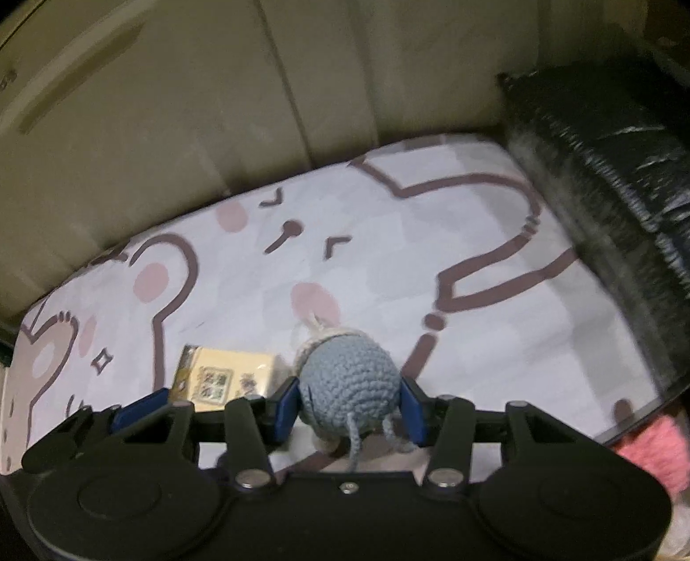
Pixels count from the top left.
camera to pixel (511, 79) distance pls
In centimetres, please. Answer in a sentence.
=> Pixel (511, 79) sits about 22 cm away.
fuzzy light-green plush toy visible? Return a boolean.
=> False
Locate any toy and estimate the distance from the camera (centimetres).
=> (348, 386), 12 cm
